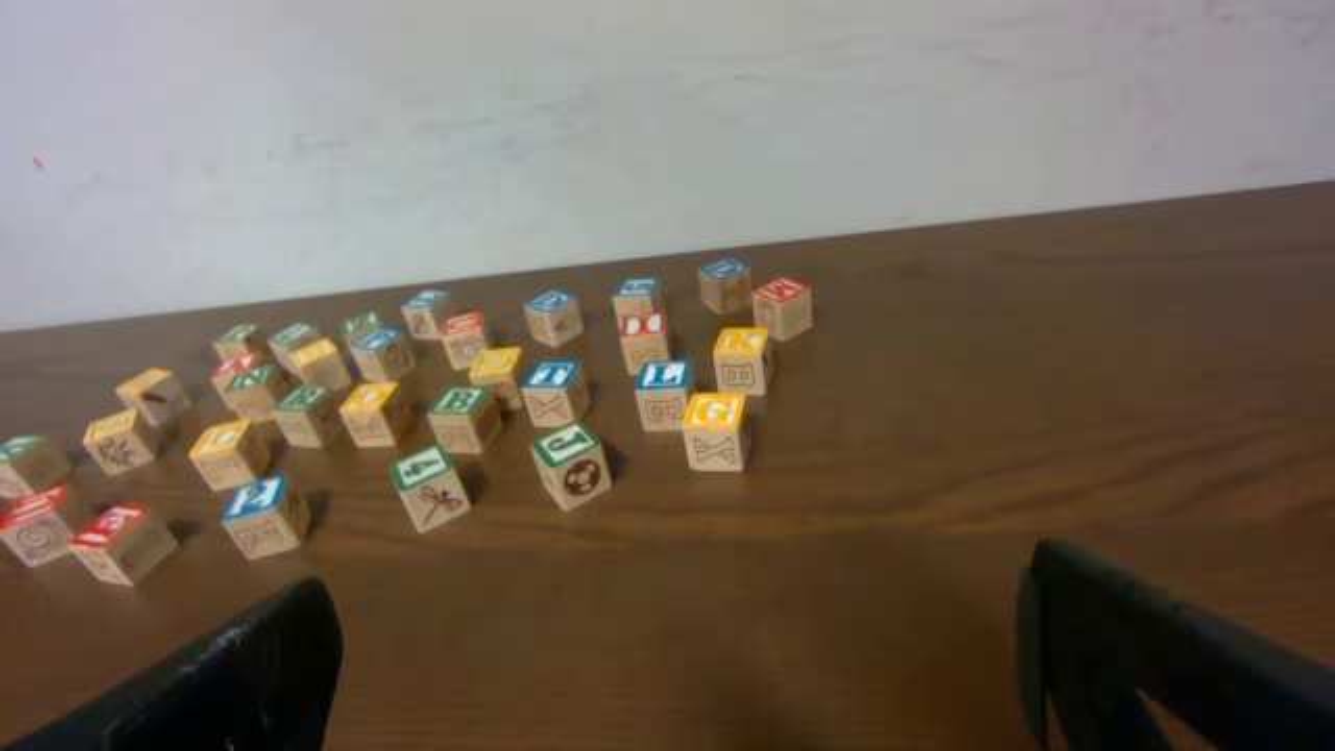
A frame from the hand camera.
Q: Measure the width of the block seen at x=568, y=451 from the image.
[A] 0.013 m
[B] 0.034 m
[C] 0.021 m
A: B
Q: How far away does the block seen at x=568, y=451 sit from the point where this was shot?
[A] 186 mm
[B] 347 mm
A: B
